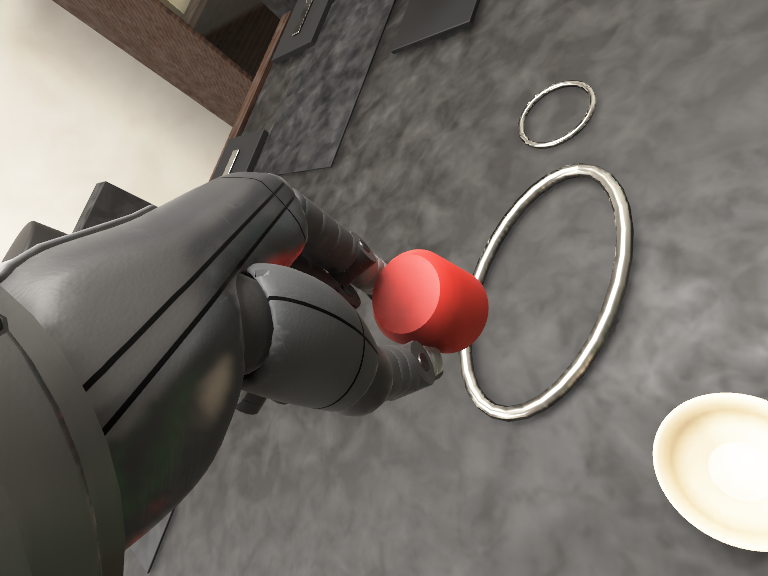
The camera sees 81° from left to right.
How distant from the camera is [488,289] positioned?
0.54 meters

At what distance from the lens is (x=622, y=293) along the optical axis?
428 mm

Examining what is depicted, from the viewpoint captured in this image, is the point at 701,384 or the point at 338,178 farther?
the point at 338,178

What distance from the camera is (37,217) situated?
2414mm

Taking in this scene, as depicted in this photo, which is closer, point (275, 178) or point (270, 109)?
point (275, 178)

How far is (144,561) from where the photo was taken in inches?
30.43

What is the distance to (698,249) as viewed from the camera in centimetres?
41.0

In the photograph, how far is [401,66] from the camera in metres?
0.84

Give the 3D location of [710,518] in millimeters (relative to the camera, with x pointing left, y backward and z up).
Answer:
(-233, -320, -164)

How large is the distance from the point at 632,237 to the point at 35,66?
302.3cm

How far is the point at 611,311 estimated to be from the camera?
425 millimetres

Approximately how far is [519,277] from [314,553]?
1.386ft

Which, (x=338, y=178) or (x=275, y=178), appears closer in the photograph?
(x=275, y=178)

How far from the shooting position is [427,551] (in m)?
0.47

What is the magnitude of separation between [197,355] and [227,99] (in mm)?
2213

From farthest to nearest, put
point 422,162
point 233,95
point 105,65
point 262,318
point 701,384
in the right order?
point 105,65 > point 233,95 > point 422,162 > point 701,384 > point 262,318

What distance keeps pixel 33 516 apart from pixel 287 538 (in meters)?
0.65

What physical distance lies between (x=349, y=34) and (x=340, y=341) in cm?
109.1

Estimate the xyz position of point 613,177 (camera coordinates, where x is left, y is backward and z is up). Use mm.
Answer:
(-243, -476, 117)

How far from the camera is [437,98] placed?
0.73 meters

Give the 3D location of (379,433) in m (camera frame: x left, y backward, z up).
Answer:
(0.006, -0.564, -0.183)

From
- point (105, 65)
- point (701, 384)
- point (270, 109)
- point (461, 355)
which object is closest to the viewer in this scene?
point (701, 384)

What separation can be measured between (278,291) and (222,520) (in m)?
0.75
